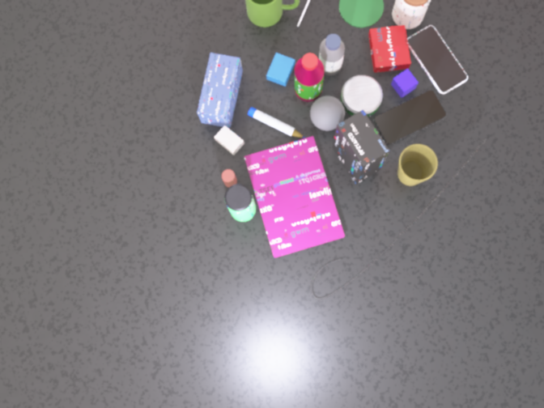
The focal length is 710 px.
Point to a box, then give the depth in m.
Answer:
(359, 146), 1.308 m

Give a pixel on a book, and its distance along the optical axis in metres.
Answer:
[294,197], 1.446 metres

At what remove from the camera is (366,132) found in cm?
131.2

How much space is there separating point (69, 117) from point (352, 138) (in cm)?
61.7

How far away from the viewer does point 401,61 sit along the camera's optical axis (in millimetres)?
1478

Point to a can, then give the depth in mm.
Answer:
[240,202], 1330 mm

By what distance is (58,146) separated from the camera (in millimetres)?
1500

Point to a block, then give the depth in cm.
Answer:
(280, 69), 148.8 cm

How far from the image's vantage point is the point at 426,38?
4.949 feet

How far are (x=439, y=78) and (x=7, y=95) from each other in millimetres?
922

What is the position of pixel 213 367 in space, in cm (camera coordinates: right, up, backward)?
(-11.7, -32.4, -140.9)

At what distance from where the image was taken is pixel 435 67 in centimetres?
149.6

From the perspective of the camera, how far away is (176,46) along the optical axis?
5.024 ft

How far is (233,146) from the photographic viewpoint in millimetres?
1464

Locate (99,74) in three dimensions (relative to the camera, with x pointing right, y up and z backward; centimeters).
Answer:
(-37.1, 27.7, -152.5)

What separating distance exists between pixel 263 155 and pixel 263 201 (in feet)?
0.324

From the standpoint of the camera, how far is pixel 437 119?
1476 millimetres

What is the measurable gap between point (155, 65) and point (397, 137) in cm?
54.0
